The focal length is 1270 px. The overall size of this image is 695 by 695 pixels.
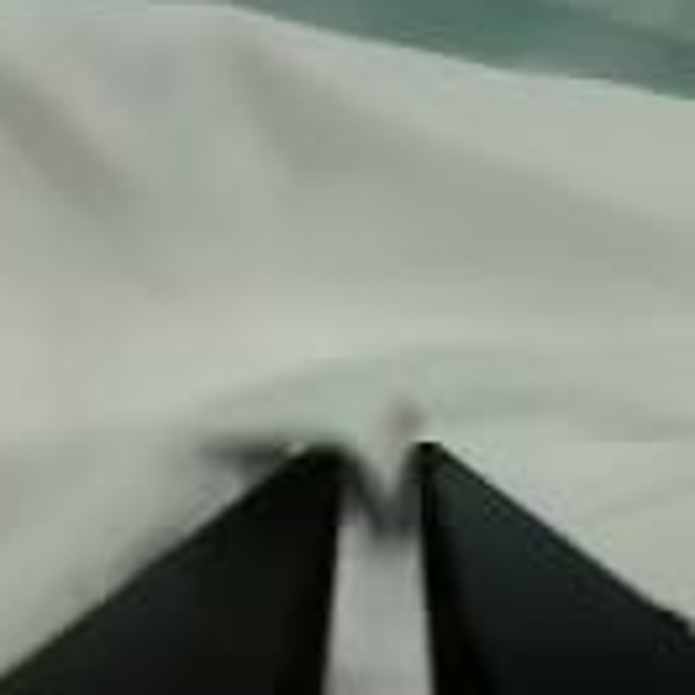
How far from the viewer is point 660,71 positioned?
273mm

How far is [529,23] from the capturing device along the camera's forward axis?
0.246m

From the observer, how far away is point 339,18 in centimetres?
22.1

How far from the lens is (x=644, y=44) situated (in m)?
0.267

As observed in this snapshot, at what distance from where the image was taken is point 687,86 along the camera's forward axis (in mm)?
280

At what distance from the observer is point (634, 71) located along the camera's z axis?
0.268 meters
